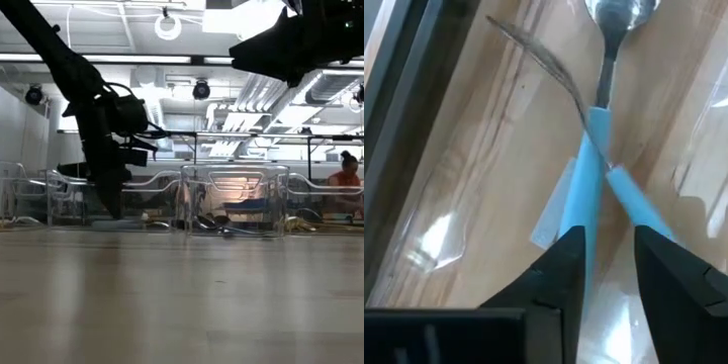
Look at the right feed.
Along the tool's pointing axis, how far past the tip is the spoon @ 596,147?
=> 1.0 cm
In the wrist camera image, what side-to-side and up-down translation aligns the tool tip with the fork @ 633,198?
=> Right: 0.6 cm / up: 1.5 cm
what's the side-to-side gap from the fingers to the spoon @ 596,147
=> Left: 0.6 cm
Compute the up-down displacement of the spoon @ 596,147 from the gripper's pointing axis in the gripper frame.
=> Up: 3.0 cm
